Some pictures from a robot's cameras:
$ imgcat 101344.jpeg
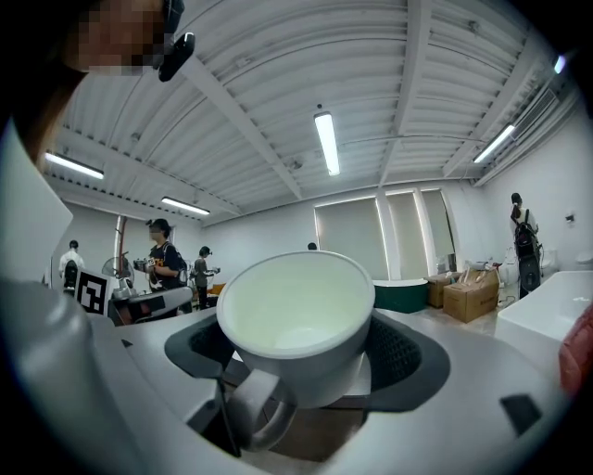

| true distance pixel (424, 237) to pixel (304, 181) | 3.33 meters |
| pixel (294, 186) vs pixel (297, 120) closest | Pixel (297, 120) |
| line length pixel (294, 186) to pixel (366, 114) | 2.09 meters |
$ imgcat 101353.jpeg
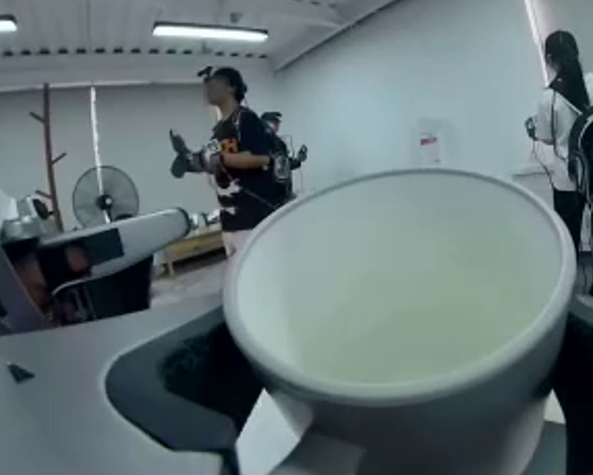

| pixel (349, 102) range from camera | 4.08 meters |
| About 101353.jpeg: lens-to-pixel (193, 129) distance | 5.20 meters |
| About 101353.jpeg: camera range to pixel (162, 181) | 5.16 meters |
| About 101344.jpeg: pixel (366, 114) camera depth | 1.49 meters |
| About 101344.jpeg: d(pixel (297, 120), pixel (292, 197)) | 2.22 meters |
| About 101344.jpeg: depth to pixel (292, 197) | 3.79 meters |
